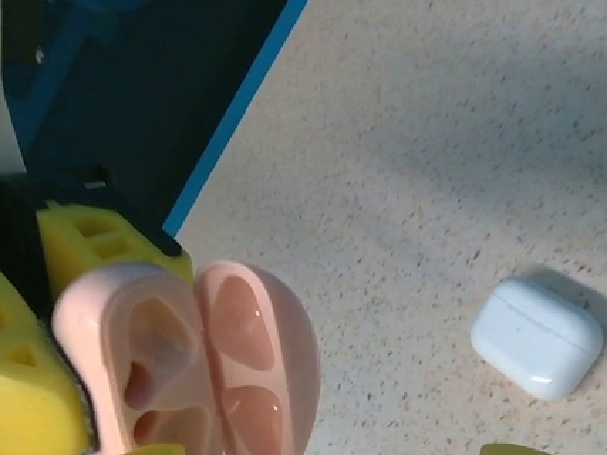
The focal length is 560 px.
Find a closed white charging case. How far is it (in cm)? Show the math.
Position in the image: (538, 333)
Endpoints: (487, 301), (586, 372)
Apparent span = sqrt((586 - 487)^2 + (372 - 301)^2) = 122 px
Actual span ≈ 5.5 cm
Distance from the camera = focal length * actual span / apparent span = 560 * 5.5 / 122 = 25.2 cm
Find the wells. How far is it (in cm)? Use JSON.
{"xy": [151, 371], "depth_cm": 10.5}
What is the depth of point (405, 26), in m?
0.453
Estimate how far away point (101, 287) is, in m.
0.099
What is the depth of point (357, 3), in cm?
52.9
